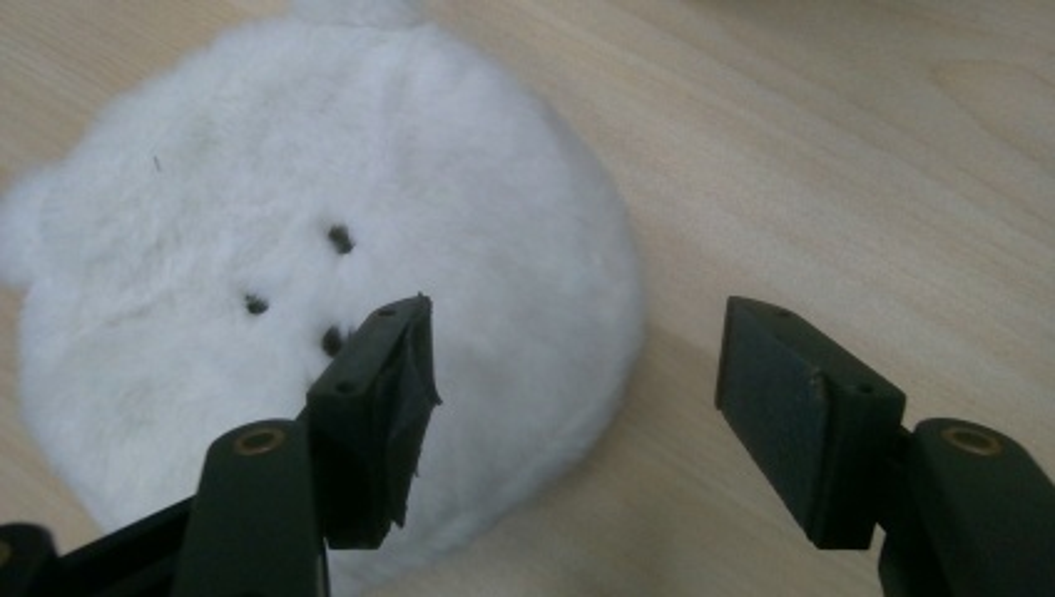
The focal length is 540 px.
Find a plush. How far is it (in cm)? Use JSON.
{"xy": [334, 172], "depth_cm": 15.0}
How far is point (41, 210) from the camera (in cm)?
16.0
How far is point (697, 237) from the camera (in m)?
0.135
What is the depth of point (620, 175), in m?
0.139
